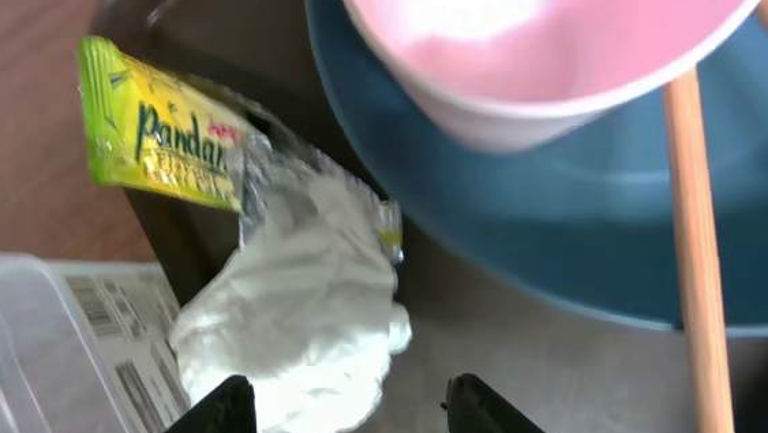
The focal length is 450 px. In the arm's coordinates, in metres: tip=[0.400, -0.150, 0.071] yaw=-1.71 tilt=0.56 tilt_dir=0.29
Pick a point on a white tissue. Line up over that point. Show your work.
White tissue: pixel (296, 323)
Where the gripper would land: (387, 348)
Error right in the picture ≈ -0.028 m
Error up in the picture ≈ 0.009 m
Picture right, in the arm's axes = (cos(yaw), sin(yaw)) = (cos(-1.71), sin(-1.71)) = (-0.139, -0.990)
Picture up, in the arm's axes = (-sin(yaw), cos(yaw)) = (0.990, -0.139)
Move = error right × picture right + error up × picture up = -0.028 × (-0.139, -0.990) + 0.009 × (0.990, -0.139) = (0.013, 0.026) m
New position = tip + move = (0.400, -0.150) + (0.013, 0.026) = (0.413, -0.124) m
Length of the move = √(0.013² + 0.026²) = 0.029 m
Lined up before the move (within 0.02 m)? 0.029 ≥ 0.02, so no
